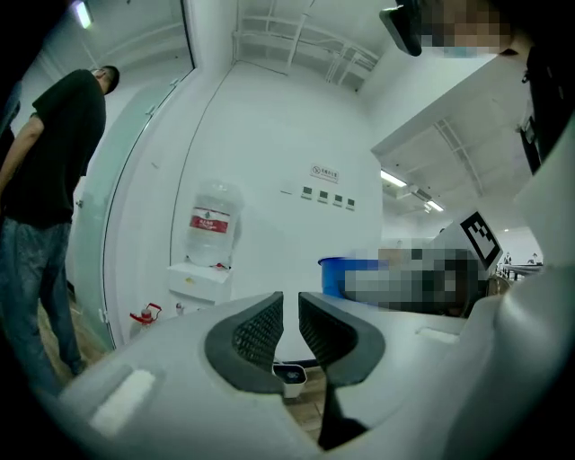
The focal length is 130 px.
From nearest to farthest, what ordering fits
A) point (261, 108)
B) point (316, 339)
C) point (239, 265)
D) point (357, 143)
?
point (316, 339), point (239, 265), point (261, 108), point (357, 143)

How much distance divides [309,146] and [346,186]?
446 millimetres

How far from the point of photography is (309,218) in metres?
0.959

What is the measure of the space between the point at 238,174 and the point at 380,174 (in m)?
1.321

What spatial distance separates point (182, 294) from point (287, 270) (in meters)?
0.620

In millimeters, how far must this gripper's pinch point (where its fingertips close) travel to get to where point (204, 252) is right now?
636

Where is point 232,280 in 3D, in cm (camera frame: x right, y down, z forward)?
(-35.3, 32.5, 79.0)

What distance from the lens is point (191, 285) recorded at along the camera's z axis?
51.0cm

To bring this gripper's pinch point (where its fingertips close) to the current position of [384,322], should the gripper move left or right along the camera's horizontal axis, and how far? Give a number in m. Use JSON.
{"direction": "right", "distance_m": 0.043}

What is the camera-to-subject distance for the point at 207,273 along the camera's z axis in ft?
1.868

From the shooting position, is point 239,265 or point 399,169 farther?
point 399,169

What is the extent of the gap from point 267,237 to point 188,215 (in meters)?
0.541

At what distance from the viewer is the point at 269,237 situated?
0.883m

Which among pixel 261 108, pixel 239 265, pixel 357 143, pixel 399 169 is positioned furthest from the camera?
pixel 399 169

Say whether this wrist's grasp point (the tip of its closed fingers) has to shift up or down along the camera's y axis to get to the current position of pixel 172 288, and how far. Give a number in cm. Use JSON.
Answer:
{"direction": "down", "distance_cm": 22.4}

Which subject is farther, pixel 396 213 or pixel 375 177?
pixel 396 213

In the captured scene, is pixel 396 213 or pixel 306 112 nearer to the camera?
pixel 306 112

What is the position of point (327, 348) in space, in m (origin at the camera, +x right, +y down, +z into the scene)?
(0.025, 0.077, 0.069)

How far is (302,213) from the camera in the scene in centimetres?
95.0

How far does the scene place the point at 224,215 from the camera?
622mm

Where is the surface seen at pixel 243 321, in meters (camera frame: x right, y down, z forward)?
(-0.024, 0.049, 0.063)

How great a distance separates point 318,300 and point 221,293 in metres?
0.601

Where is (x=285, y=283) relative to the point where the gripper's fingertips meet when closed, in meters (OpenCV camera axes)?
(-0.029, 0.313, 0.768)

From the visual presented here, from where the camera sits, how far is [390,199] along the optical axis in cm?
364.4

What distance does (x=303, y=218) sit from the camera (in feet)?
3.110

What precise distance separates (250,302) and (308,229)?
880 millimetres

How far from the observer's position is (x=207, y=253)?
1.963ft
